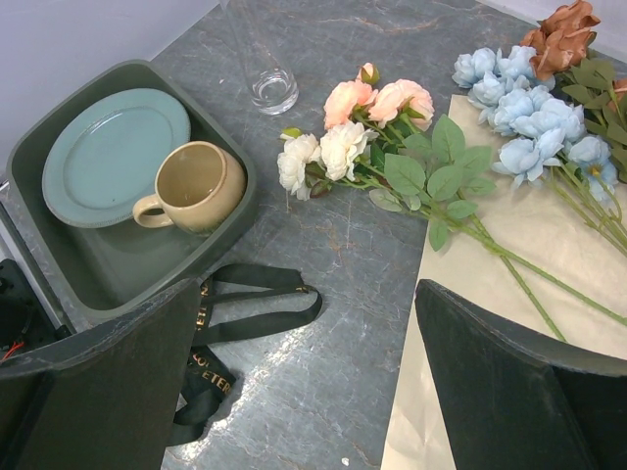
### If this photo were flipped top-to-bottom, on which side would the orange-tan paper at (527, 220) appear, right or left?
right

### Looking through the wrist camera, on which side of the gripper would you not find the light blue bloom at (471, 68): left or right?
left

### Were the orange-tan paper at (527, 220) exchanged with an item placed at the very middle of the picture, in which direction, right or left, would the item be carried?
right

